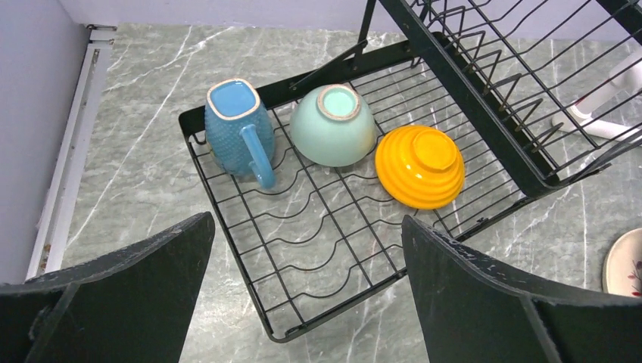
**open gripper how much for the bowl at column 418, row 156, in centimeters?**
11.2 cm

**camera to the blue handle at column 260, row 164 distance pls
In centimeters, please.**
35.3 cm

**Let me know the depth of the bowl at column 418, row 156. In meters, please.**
0.400 m

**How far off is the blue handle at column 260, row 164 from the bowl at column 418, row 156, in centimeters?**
19.1 cm

